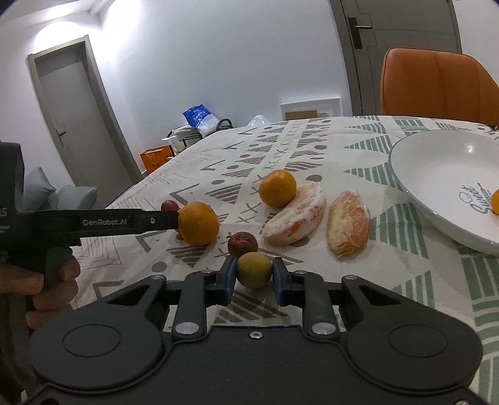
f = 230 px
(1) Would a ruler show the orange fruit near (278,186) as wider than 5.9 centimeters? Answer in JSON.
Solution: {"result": false}
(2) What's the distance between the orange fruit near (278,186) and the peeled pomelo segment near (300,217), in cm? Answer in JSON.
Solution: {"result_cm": 4.9}
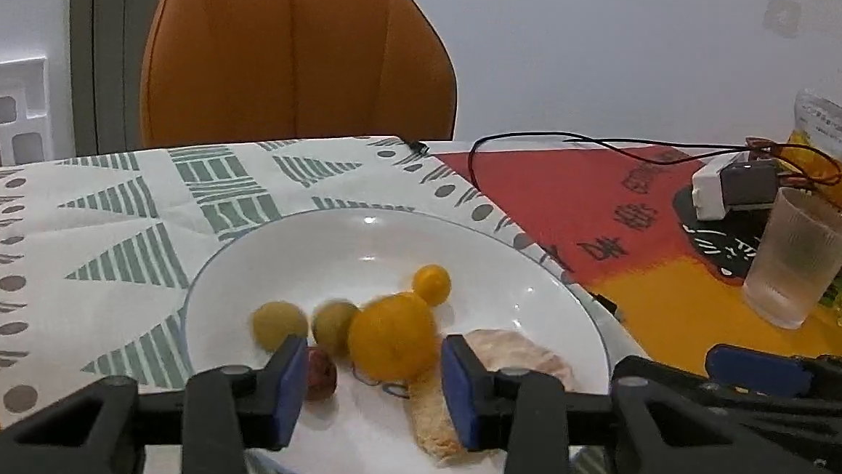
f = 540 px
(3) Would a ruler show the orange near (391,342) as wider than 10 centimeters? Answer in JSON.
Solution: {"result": false}
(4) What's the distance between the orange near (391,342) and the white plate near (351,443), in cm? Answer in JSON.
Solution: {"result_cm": 4.9}
